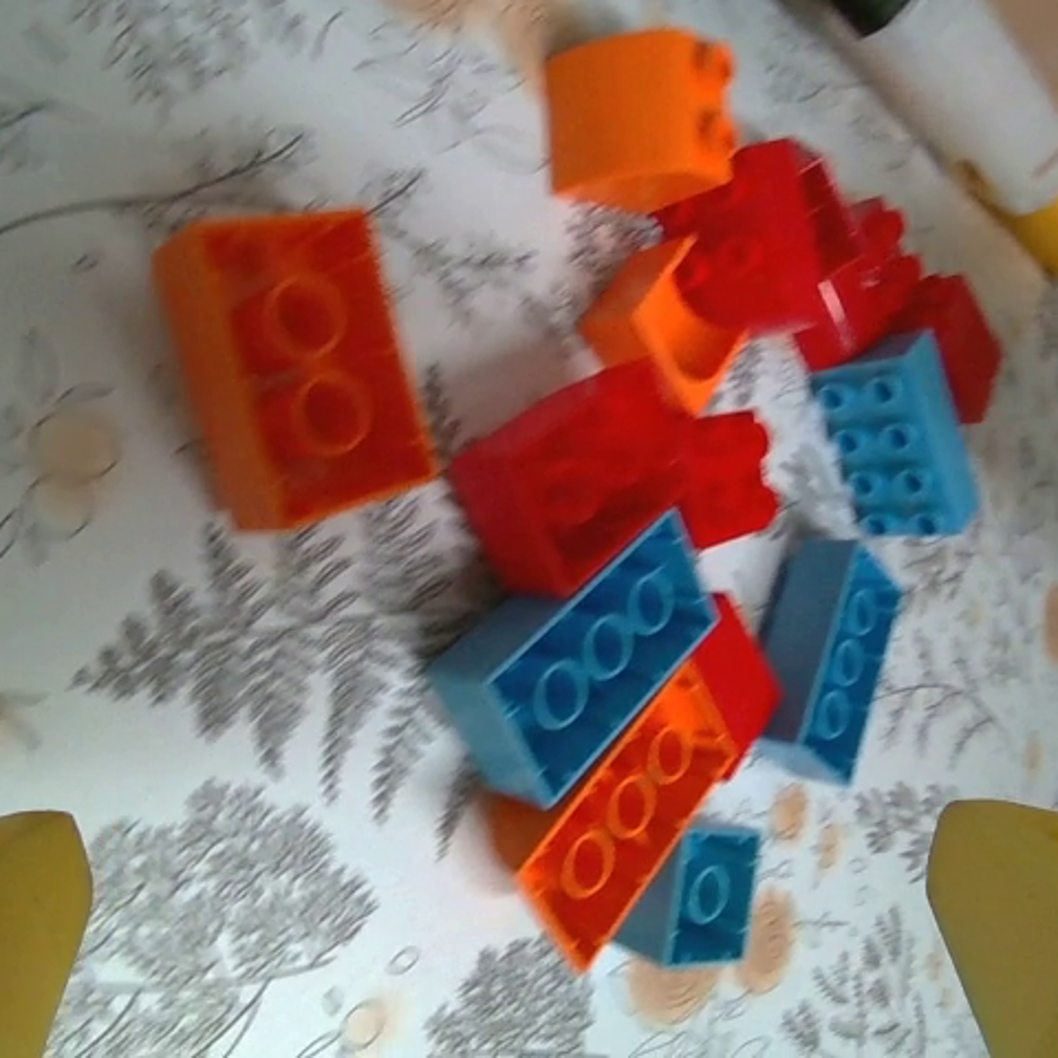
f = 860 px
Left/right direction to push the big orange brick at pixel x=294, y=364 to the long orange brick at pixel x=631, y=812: right.
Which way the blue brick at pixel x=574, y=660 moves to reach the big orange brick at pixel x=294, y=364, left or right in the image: left.
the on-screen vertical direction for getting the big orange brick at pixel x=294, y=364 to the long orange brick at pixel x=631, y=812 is down
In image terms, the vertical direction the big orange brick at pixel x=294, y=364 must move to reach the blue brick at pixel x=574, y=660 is down.
